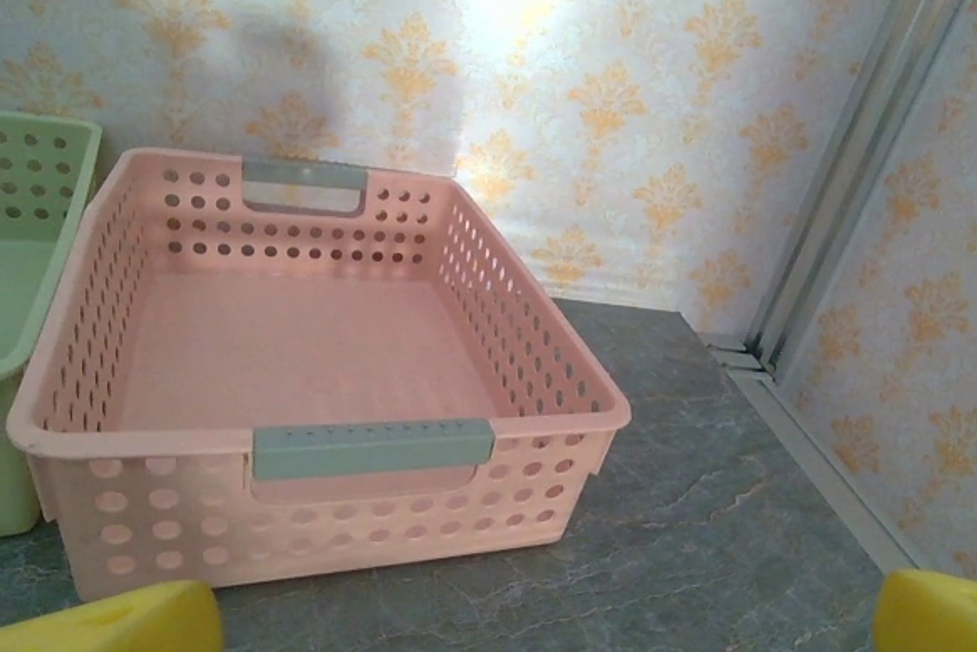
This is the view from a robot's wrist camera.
Query: what is distance of the pink basket seen at (225, 334) to the camera
Answer in a sentence.
Result: The pink basket seen at (225, 334) sits about 38.6 centimetres away.
Query: The pink basket seen at (225, 334): left or right of the hand? Tell me briefly.
Result: left
